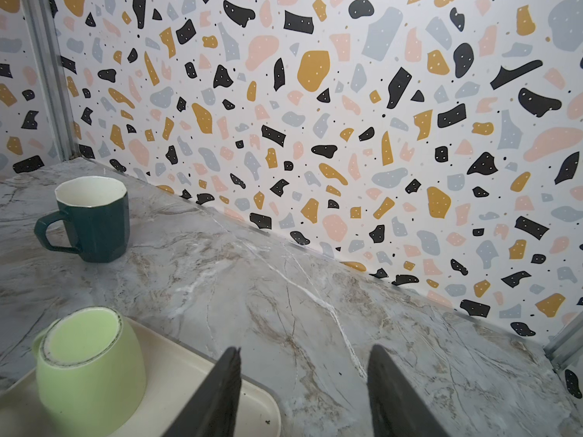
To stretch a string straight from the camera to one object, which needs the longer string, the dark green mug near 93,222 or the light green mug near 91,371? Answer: the dark green mug
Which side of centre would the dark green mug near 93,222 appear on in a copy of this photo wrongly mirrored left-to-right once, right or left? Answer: right
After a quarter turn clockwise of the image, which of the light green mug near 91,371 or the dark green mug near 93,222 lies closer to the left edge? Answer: the light green mug
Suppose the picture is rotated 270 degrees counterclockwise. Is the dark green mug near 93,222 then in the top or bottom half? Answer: top
